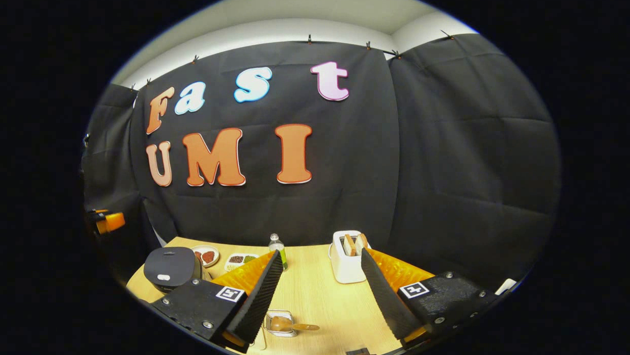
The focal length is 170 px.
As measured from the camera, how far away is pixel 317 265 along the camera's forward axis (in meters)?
0.624

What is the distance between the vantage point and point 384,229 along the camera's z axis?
2.962 feet

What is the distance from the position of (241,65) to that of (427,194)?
4.103 ft

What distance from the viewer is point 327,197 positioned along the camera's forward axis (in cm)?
83.5

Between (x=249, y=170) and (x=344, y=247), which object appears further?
(x=249, y=170)

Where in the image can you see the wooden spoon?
(289, 326)

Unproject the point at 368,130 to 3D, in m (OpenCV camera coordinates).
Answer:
(0.283, -0.279, 0.792)

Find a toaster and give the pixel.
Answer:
(346, 257)

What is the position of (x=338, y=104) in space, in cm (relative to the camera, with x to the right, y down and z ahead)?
(11.9, -42.5, 75.2)

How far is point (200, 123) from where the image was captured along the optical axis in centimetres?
67.2

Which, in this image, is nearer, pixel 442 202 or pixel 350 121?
pixel 442 202

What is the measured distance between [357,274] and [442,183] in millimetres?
564

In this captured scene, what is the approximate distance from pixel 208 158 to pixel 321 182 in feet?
2.024

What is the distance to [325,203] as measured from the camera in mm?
840

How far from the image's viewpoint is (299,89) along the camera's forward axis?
710 millimetres

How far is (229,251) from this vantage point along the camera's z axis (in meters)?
0.712

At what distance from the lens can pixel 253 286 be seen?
0.081 metres

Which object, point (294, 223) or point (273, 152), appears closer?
point (273, 152)

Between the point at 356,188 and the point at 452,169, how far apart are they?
0.502m
